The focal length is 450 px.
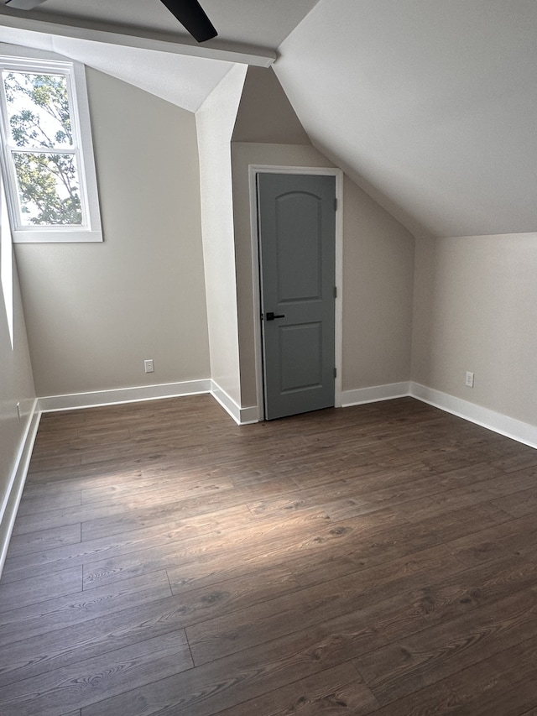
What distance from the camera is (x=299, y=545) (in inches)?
87.0

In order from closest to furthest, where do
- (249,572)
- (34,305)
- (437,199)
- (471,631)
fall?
1. (471,631)
2. (249,572)
3. (437,199)
4. (34,305)

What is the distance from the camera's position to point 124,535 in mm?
2322

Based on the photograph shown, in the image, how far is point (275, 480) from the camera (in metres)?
2.84

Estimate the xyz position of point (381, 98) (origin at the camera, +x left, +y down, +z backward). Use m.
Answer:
(-0.63, -1.46, -2.50)

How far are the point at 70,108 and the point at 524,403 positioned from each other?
4398 mm

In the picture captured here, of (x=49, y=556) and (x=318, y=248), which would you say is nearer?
(x=49, y=556)

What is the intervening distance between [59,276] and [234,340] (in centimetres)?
170

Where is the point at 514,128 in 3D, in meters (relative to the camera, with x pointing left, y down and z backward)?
(-1.20, -1.12, -2.17)

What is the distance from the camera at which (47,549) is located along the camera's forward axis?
223 centimetres

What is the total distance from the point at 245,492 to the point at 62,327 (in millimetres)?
2460

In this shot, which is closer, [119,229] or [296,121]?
[296,121]

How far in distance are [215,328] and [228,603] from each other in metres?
2.80

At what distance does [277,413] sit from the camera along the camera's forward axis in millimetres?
3869

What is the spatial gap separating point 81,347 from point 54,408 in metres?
0.63

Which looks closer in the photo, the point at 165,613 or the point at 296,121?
the point at 165,613

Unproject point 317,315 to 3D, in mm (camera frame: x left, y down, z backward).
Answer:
(-427, -372, -3875)

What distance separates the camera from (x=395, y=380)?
437 centimetres

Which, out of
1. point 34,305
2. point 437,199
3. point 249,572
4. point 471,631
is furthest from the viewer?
point 34,305

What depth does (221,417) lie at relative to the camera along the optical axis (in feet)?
13.0

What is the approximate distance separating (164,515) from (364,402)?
2.33 m

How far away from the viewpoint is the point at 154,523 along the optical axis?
242 centimetres

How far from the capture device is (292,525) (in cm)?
238
